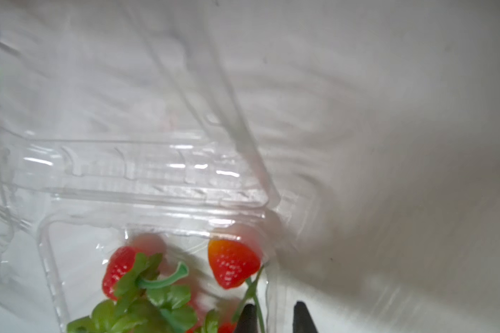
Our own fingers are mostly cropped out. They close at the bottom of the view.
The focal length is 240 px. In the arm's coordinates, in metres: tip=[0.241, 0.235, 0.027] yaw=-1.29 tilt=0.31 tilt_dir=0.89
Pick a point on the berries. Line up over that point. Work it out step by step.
Berries: at (232, 262)
Going straight down, the gripper lands at: (275, 285)
Gap right in the image ≈ -0.021 m
Gap up in the image ≈ 0.011 m
Image right, in the arm's axes = (cos(yaw), sin(yaw)) = (cos(-1.29), sin(-1.29)) = (0.277, -0.961)
Image up, in the arm's axes = (-sin(yaw), cos(yaw)) = (0.961, 0.277)
Move = gap right × image right + gap up × image up = -0.021 × (0.277, -0.961) + 0.011 × (0.961, 0.277) = (0.005, 0.023) m
New position = tip + move = (0.241, 0.235) + (0.005, 0.023) = (0.246, 0.258) m
Distance to move = √(0.005² + 0.023²) = 0.024 m
Lined up before the move (within 0.02 m)? 0.024 ≥ 0.02, so no
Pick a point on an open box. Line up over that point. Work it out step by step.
Open box: at (45, 261)
Going straight down, the gripper lands at: (275, 285)
Gap right in the image ≈ -0.136 m
Gap up in the image ≈ -0.001 m
Image right, in the arm's axes = (cos(yaw), sin(yaw)) = (cos(-1.29), sin(-1.29)) = (0.277, -0.961)
Image up, in the arm's axes = (-sin(yaw), cos(yaw)) = (0.961, 0.277)
Move = gap right × image right + gap up × image up = -0.136 × (0.277, -0.961) + (-0.001) × (0.961, 0.277) = (-0.039, 0.130) m
New position = tip + move = (0.241, 0.235) + (-0.039, 0.130) = (0.202, 0.365) m
Distance to move = √((-0.039)² + 0.130²) = 0.136 m
Lined up before the move (within 0.02 m)? 0.136 ≥ 0.02, so no
